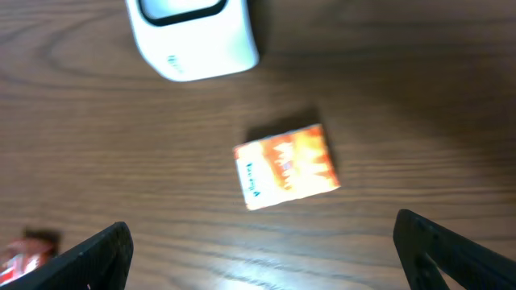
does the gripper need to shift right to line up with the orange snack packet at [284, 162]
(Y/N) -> Y.
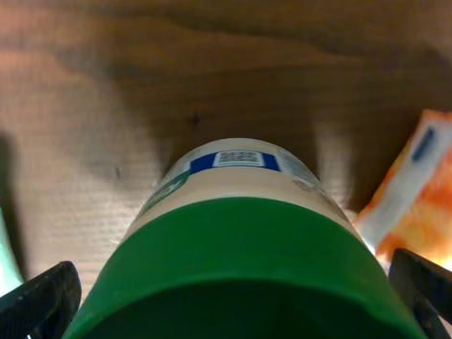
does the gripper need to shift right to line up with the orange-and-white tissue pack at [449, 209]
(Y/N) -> Y.
